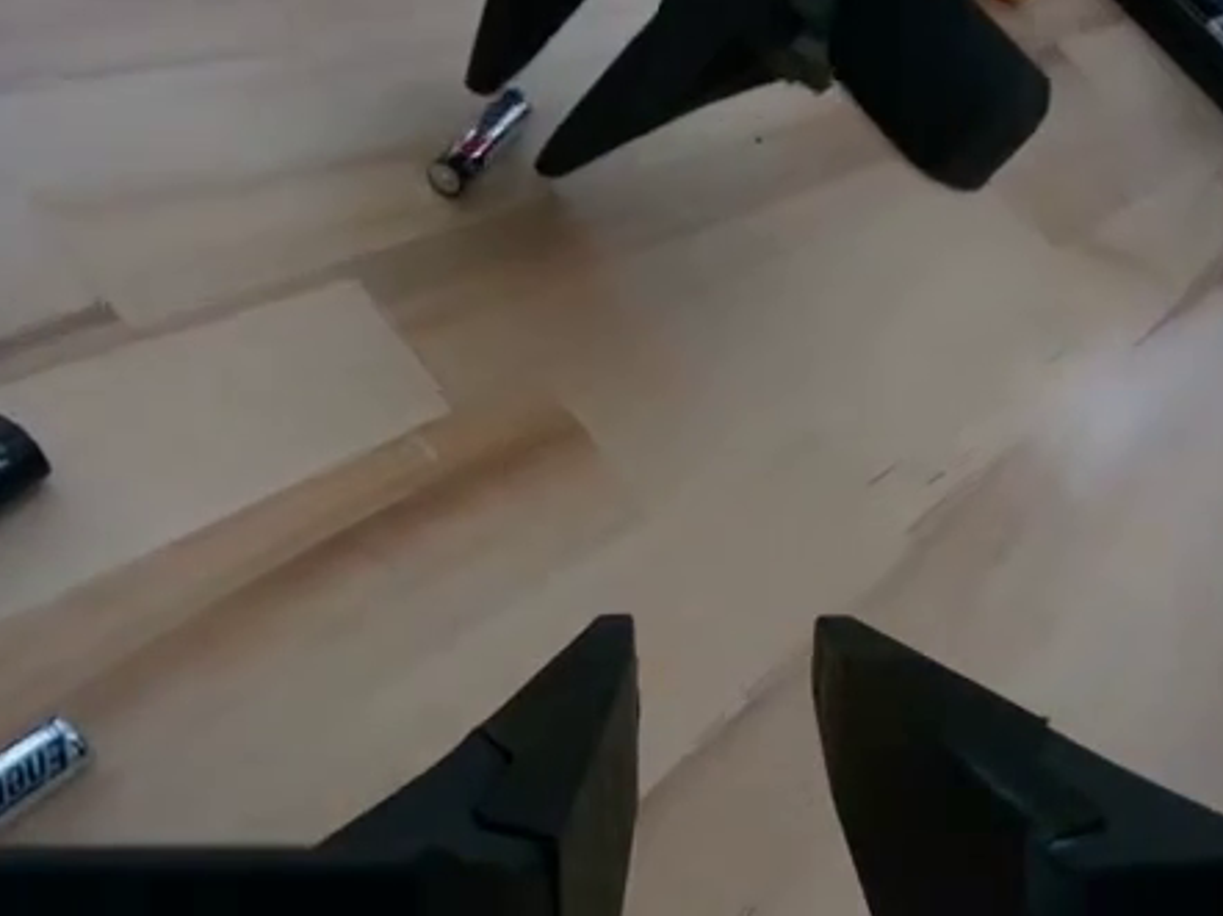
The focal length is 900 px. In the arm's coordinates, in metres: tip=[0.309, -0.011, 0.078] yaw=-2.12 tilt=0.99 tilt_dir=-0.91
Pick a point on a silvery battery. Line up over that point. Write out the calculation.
Silvery battery: pixel (42, 762)
Spot straight below the gripper: (497, 796)
Error right in the picture ≈ -0.075 m
Error up in the picture ≈ -0.004 m
Picture right, in the arm's axes = (cos(yaw), sin(yaw)) = (cos(-2.12), sin(-2.12)) = (-0.522, -0.853)
Picture up, in the arm's axes = (-sin(yaw), cos(yaw)) = (0.853, -0.522)
Move = error right · picture right + error up · picture up = -0.075 · (-0.522, -0.853) + (-0.004) · (0.853, -0.522) = (0.036, 0.066) m
Target = tip + move = (0.309, -0.011) + (0.036, 0.066) = (0.345, 0.055) m
Length of the move = √(0.036² + 0.066²) = 0.075 m
Already lined up (within 0.02 m)? 0.075 ≥ 0.02, so no
